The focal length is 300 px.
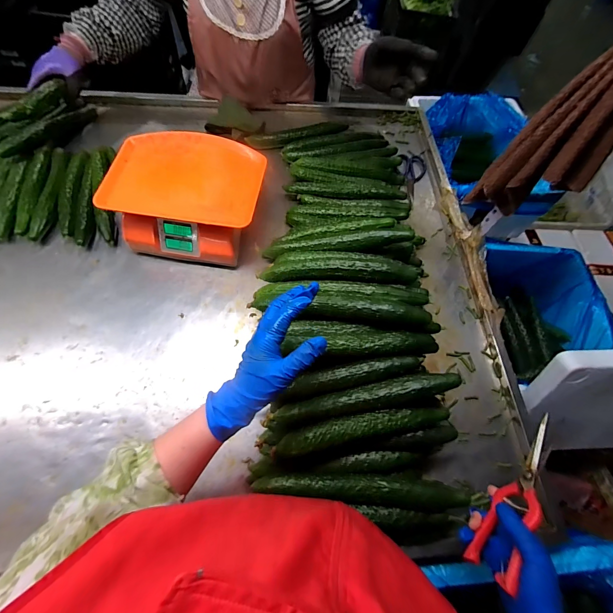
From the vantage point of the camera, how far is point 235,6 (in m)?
0.65

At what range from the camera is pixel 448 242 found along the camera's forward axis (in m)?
0.74

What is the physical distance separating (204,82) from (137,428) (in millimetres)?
922

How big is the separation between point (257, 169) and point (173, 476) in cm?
55.9

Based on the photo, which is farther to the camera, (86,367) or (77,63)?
(77,63)

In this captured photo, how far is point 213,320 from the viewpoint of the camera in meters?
0.61

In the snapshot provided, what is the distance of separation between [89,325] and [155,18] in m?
0.78

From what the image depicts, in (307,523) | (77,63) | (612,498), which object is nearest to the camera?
(307,523)

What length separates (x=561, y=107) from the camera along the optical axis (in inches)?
16.95

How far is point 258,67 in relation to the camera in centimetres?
75.5

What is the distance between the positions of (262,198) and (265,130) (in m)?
0.23

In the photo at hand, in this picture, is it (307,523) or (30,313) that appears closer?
(307,523)

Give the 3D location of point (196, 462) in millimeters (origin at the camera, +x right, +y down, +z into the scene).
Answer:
(-118, 167, 322)

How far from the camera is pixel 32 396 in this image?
1.752 ft

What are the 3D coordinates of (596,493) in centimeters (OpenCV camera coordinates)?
(86.3, 55.8, 89.4)

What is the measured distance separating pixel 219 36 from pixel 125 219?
49.5 cm

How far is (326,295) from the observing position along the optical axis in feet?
1.52

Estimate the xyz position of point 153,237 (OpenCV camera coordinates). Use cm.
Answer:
(-30.9, -14.0, 61.1)

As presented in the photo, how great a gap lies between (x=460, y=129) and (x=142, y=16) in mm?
1002

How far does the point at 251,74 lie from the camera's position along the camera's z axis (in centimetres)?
77.2

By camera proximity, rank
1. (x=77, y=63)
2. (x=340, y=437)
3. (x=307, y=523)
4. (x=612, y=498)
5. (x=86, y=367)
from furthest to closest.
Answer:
(x=612, y=498) → (x=77, y=63) → (x=86, y=367) → (x=340, y=437) → (x=307, y=523)

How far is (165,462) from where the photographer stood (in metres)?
0.31
